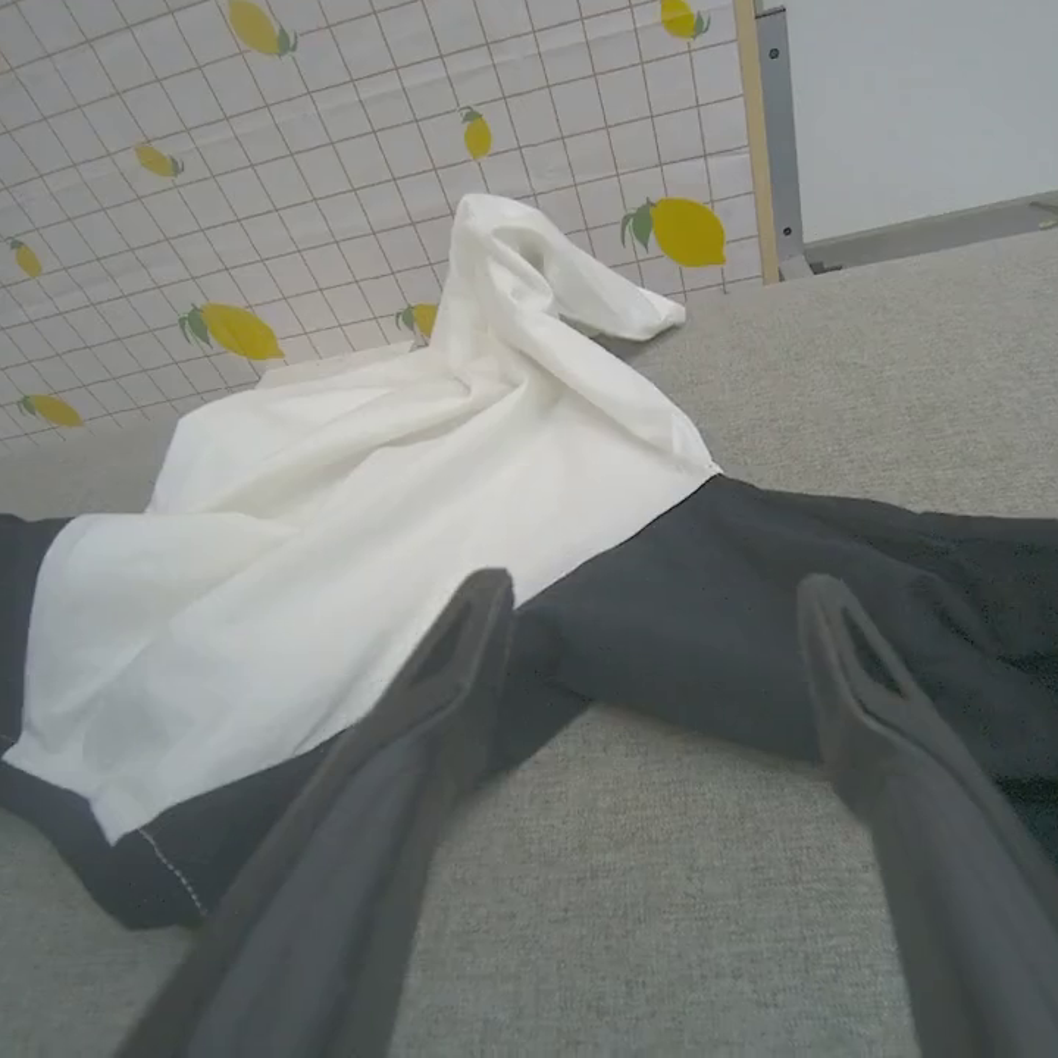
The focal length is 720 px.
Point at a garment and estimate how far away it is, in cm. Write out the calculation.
Position in the image: (488, 450)
Edges: (33, 775), (645, 291)
Span in the image = √((645 − 33)² + (775 − 291)²) = 780 px
True span ≈ 31.3 cm
Depth = focal length × true span ÷ span in the image = 720 × 31.3 ÷ 780 = 28.9 cm
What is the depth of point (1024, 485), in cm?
24.0
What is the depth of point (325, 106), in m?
0.75
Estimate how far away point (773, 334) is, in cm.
34.3
